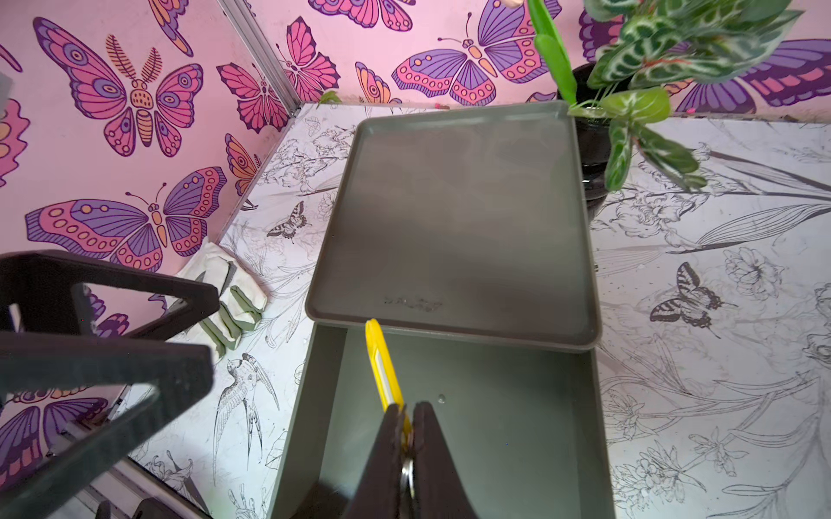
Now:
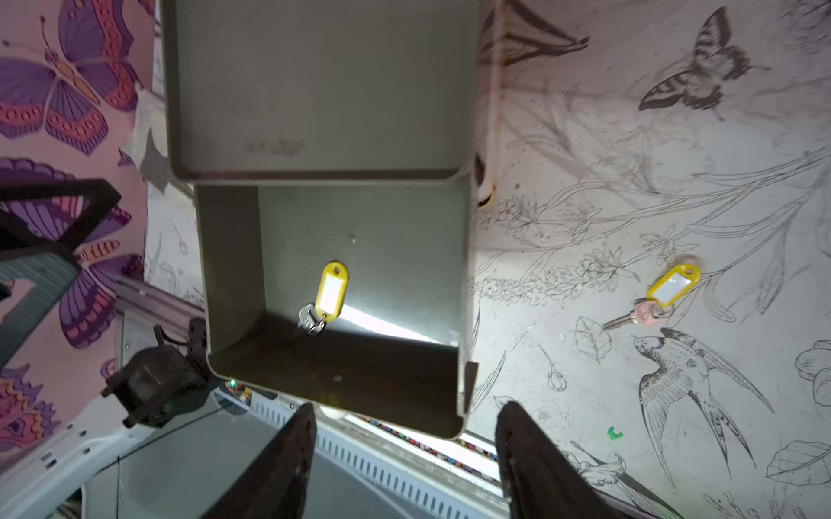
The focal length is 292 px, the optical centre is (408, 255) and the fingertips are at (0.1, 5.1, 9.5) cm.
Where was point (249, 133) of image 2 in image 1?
[389, 289]
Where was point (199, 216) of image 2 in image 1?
[308, 355]
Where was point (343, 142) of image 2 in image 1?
[478, 307]
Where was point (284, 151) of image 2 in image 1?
[421, 307]
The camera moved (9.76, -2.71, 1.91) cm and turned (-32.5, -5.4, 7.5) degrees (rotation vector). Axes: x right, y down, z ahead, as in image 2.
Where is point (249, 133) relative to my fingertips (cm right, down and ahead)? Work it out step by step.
In image 1: (389, 289)
Lens distortion: small
Corrected for the turn = (389, 289) rotated by (32.5, 5.4, -7.5) degrees = (410, 115)
Disparity in x = 410 - 249 = 161 px
Pixels from centre = 410 - 408 = 2 px
Depth = (focal length * move right - pixels from centre * move ahead) / disparity = (292 * 9.76 - 2 * 1.91) / 161 = (2849.92 - 3.82) / 161 = 2846.1 / 161 = 17.7 cm
Right of the camera ~ -9.7 cm
Down from the camera ~ -6.9 cm
From the fingertips = (right, down, depth) - fingertips = (-9.7, -6.9, 17.7) - (0.1, 5.1, 9.5) = (-9.8, -12.0, 8.2) cm
Between the fingers? no
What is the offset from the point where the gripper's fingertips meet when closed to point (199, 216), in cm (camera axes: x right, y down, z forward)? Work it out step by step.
In image 1: (308, 355)
Lens distortion: small
Corrected for the turn = (308, 355) rotated by (32.5, 5.4, -7.5) degrees = (344, 194)
Disparity in x = 344 - 199 = 145 px
Pixels from centre = 344 - 408 = -64 px
Depth = (focal length * move right - pixels from centre * move ahead) / disparity = (292 * 9.76 - (-64) * 1.91) / 145 = (2849.92 - (-122.24)) / 145 = 2972.16 / 145 = 20.5 cm
Right of the camera ~ -14.7 cm
Down from the camera ~ -2.5 cm
From the fingertips = (right, down, depth) - fingertips = (-14.7, -2.5, 20.5) - (0.1, 5.1, 9.5) = (-14.8, -7.6, 11.0) cm
Between the fingers? no
